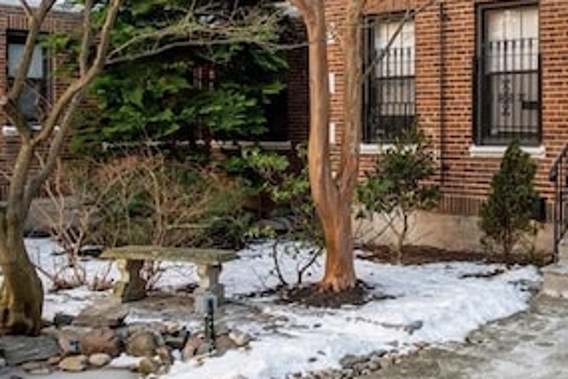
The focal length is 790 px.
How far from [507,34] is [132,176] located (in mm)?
4901

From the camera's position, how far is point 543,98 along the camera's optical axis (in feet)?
30.7

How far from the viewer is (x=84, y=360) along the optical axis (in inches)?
235

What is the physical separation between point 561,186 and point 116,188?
507 centimetres

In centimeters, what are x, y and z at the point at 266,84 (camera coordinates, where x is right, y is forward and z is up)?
(-25, 1209, 158)

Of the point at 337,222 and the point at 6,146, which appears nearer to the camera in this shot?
the point at 337,222

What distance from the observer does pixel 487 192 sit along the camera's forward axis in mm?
9837

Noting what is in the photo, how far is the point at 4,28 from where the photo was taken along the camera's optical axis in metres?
13.3

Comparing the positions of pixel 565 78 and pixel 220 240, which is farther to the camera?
pixel 220 240

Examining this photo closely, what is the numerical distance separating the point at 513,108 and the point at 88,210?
17.0ft

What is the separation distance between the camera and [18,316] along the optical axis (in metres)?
6.38

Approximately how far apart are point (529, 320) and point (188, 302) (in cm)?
314

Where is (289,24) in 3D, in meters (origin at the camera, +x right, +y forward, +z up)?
(0.11, 12.72, 2.63)

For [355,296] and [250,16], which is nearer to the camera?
[355,296]

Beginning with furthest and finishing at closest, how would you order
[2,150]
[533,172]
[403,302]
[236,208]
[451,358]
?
[2,150]
[236,208]
[533,172]
[403,302]
[451,358]

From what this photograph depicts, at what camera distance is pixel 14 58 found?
13621mm

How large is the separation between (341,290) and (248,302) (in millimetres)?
858

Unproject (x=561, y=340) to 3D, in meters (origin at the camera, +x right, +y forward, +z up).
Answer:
(2.12, 5.89, -1.16)

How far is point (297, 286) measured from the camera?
792cm

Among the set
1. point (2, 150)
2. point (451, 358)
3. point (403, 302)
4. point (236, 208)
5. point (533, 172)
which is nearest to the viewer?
point (451, 358)

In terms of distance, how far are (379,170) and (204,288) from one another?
10.4ft

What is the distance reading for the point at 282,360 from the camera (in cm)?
548

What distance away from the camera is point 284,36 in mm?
12868
